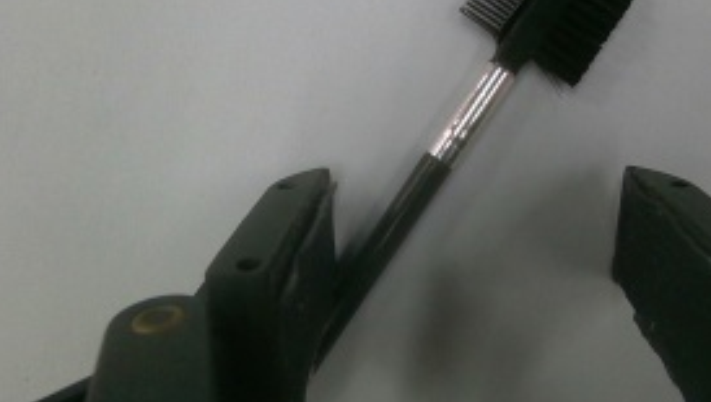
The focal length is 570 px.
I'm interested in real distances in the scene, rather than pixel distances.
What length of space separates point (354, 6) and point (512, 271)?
58 mm

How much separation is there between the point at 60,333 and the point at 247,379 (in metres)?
0.063

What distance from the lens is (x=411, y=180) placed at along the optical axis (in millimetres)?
104

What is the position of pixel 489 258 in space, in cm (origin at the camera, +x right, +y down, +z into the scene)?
(2.5, 1.1, 10.4)

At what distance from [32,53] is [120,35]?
0.017m

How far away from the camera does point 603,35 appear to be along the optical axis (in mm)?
96

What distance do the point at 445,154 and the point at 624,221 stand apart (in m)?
0.034

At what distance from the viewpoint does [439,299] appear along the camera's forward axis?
106 millimetres

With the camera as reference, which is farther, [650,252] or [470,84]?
[470,84]

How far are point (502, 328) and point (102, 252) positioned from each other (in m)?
0.077

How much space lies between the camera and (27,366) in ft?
0.383

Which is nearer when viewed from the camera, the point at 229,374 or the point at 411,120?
the point at 229,374

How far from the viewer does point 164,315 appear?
0.067 meters

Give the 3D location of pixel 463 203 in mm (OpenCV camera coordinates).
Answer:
(20, 0, 104)

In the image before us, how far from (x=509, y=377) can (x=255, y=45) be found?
3.11 inches

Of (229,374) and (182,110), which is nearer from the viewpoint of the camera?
(229,374)

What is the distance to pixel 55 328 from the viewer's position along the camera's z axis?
11.5 cm

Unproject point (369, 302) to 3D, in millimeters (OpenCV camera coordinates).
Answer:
(3, 19, 108)

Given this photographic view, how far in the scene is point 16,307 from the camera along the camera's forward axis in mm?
116

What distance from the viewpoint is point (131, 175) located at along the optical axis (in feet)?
0.366

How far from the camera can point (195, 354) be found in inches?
2.38
